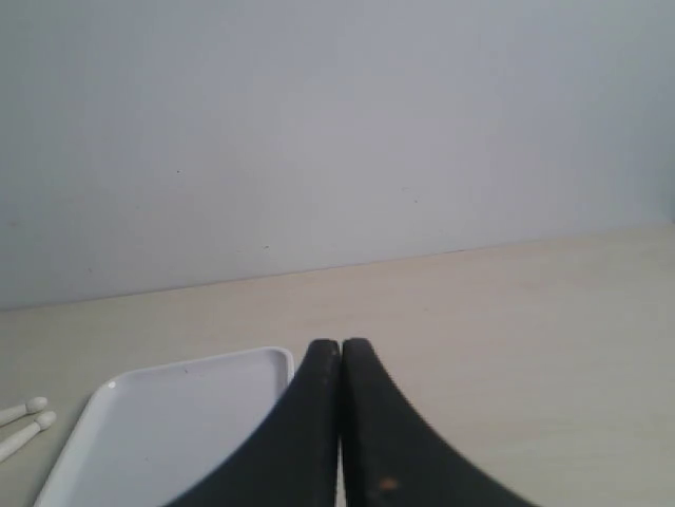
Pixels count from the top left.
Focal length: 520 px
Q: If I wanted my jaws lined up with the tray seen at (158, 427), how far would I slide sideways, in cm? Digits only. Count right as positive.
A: -15.0
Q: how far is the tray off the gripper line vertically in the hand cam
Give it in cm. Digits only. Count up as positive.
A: -23.8
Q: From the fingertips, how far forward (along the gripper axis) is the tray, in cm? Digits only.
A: 26.4
